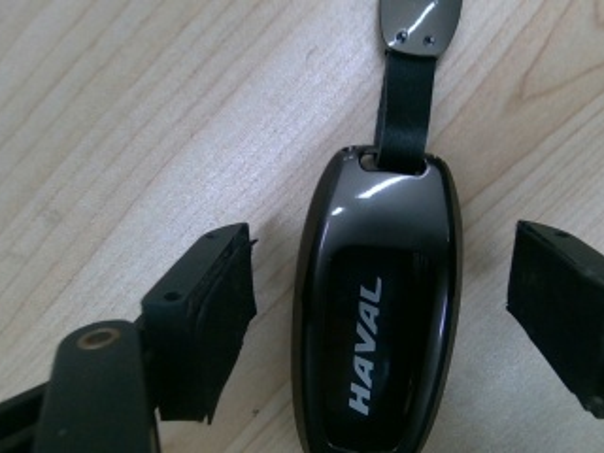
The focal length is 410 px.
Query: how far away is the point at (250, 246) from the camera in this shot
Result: 0.107 metres
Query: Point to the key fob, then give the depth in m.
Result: (374, 312), 0.103 metres
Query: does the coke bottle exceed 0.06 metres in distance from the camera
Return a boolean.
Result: No coke bottle in this image
